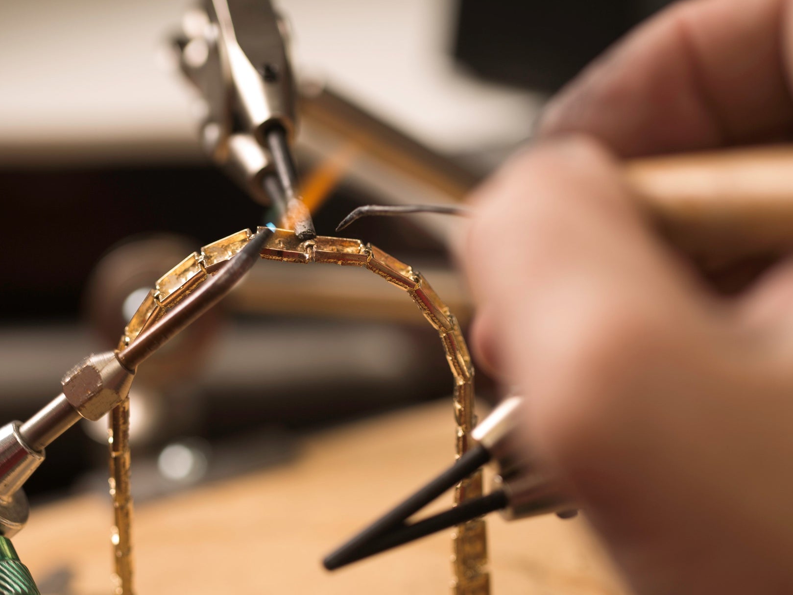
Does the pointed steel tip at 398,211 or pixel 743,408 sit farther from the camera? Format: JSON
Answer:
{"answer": "pointed steel tip at 398,211"}
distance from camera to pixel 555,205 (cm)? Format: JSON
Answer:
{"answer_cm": 9.3}
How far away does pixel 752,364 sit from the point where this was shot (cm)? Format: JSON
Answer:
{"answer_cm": 8.7}
